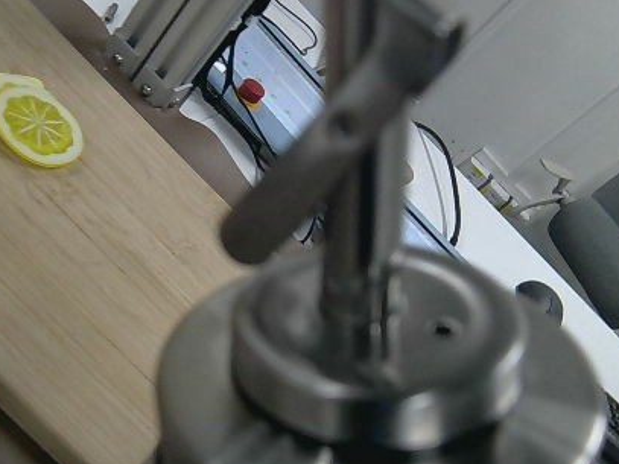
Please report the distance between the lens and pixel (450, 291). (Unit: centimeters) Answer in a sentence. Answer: Pixel (450, 291) is at a depth of 15.5 cm.
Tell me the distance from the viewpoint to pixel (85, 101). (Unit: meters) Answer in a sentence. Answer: From the lens, pixel (85, 101) is about 0.488 m away.
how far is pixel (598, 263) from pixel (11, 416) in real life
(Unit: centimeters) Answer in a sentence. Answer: A straight line from pixel (11, 416) to pixel (598, 263) would be 199.8 cm long.
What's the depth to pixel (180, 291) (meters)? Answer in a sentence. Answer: The camera sees pixel (180, 291) at a depth of 0.435 m.
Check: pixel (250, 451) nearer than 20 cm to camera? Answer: yes
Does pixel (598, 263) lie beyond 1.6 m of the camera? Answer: yes
